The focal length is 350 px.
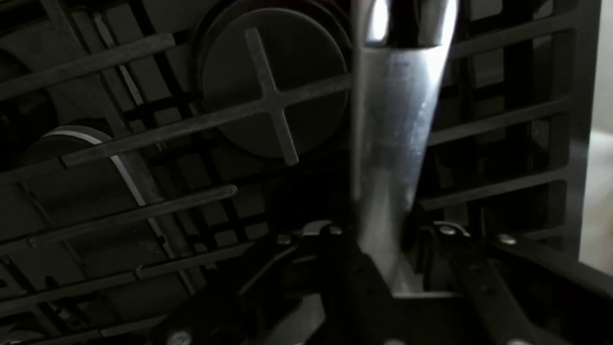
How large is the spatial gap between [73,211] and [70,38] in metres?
0.145

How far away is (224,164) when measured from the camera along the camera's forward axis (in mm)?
294

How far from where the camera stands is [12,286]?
0.948 feet

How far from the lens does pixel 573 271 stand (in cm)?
10.3

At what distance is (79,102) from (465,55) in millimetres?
275

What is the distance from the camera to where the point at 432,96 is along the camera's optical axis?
12.4 centimetres

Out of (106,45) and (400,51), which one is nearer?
(400,51)

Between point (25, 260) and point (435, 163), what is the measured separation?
34.8 cm

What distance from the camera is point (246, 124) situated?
0.245 metres

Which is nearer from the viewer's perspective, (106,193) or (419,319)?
(419,319)

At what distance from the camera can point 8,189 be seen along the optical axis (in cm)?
27.9

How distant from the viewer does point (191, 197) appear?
0.242 meters

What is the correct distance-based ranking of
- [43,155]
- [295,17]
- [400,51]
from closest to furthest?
[400,51]
[295,17]
[43,155]

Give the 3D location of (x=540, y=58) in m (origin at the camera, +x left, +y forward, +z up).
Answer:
(-0.149, 0.226, 0.075)

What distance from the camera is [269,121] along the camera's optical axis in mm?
243

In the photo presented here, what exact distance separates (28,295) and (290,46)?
0.276 m

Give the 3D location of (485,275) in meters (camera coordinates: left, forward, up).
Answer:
(-0.048, 0.095, -0.027)
